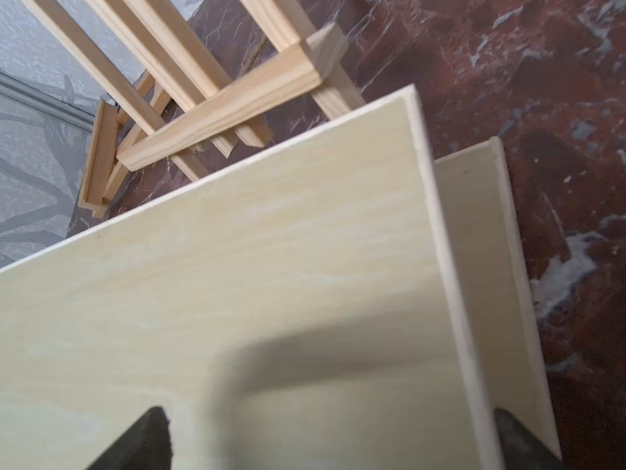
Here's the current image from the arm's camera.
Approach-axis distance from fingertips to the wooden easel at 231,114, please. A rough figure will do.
About 0.10 m
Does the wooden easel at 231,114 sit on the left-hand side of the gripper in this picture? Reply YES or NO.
YES
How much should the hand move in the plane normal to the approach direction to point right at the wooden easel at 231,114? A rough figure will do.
Left: 0.04 m, up: 0.05 m
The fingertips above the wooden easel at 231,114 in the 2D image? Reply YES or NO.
NO
